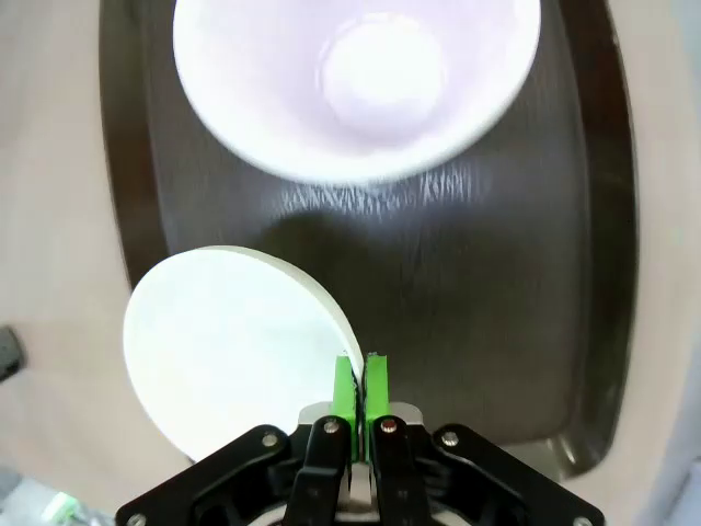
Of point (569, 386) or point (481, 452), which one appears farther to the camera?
point (569, 386)

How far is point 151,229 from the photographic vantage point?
22.7cm

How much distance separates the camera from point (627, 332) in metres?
0.177

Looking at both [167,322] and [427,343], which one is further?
[427,343]

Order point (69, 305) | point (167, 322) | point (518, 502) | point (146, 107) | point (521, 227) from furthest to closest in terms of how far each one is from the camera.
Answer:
1. point (69, 305)
2. point (146, 107)
3. point (521, 227)
4. point (167, 322)
5. point (518, 502)

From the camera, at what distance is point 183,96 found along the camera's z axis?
0.679 feet

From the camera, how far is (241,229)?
0.722 feet

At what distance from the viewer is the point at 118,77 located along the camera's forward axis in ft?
0.647

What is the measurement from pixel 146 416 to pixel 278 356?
0.205 meters

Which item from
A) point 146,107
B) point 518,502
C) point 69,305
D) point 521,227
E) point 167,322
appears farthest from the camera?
point 69,305

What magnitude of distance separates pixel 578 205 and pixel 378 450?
0.544 ft

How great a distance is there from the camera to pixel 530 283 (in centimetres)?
20.0

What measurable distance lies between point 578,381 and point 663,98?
7.04 inches

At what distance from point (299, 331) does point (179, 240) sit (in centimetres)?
12.4

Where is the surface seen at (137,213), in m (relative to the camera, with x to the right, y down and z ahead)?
(-0.131, -0.035, 0.218)

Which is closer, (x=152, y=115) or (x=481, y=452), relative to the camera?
(x=481, y=452)

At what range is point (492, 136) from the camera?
7.24 inches

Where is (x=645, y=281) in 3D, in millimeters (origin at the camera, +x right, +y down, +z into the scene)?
(174, 6, 189)

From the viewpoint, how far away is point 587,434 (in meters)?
0.208

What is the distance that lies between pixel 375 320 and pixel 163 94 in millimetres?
188

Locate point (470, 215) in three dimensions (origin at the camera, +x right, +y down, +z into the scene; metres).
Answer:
(0.061, -0.028, 0.196)

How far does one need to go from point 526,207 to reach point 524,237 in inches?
0.61

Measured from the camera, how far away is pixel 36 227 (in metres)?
0.259
